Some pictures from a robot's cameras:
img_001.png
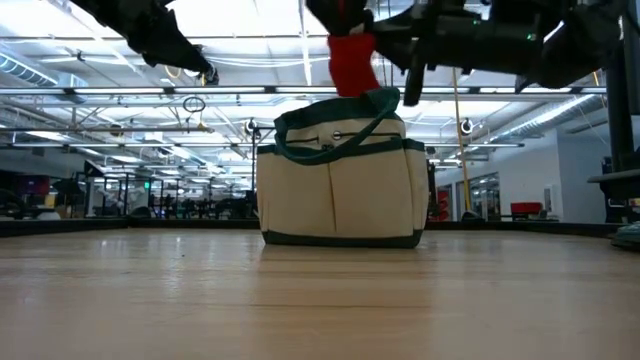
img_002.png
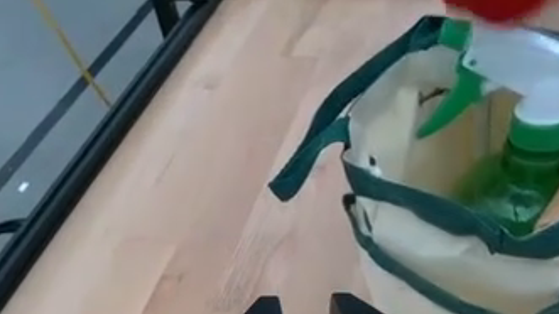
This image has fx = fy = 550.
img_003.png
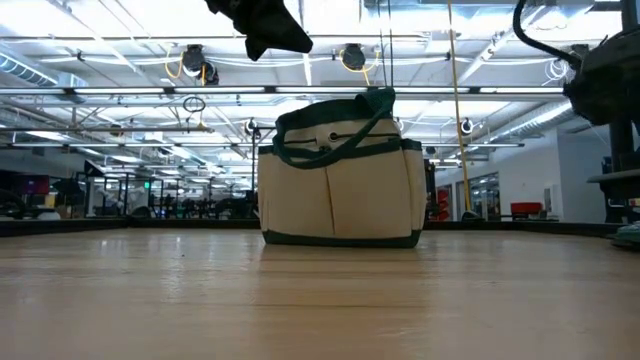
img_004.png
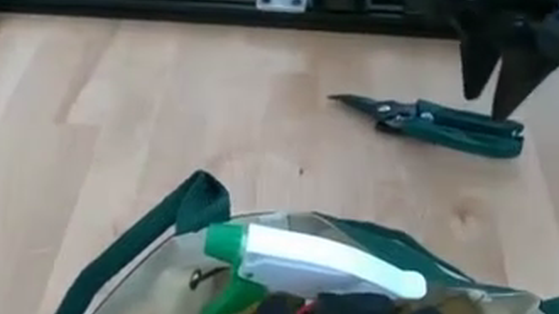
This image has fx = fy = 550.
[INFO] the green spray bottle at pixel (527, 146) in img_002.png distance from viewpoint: 30.7 centimetres
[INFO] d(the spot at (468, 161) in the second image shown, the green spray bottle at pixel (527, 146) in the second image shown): 4.1 centimetres
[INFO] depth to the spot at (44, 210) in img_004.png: 41.8 centimetres
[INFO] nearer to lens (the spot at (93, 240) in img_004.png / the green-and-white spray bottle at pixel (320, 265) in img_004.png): the green-and-white spray bottle at pixel (320, 265) in img_004.png
